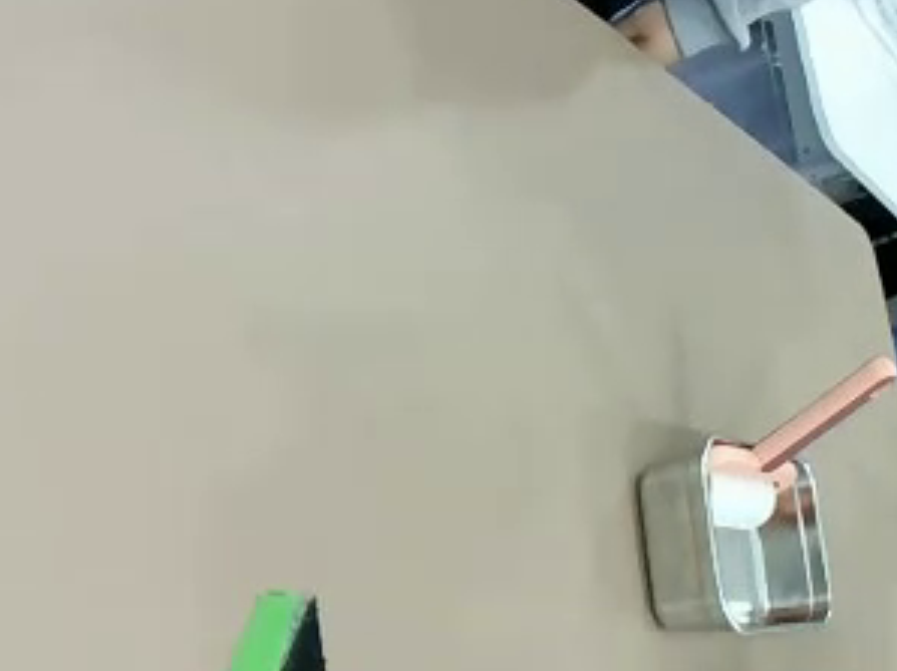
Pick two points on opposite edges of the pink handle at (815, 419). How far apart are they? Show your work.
Physical size ≈ 11.2 cm
Opposite edges: (756, 464), (893, 361)
Size in pixels = √((893 - 756)² + (464 - 361)²) = 171 px
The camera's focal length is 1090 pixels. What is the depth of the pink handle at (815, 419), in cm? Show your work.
Depth = focal length · physical size / size in pixels = 1090 · 11.2 / 171 = 71.4 cm
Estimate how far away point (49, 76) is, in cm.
38.6
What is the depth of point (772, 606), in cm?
78.4
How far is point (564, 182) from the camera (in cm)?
71.5
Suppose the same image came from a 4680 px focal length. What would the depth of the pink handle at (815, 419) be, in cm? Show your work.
Depth = focal length · physical size / size in pixels = 4680 · 11.2 / 171 = 306.5 cm
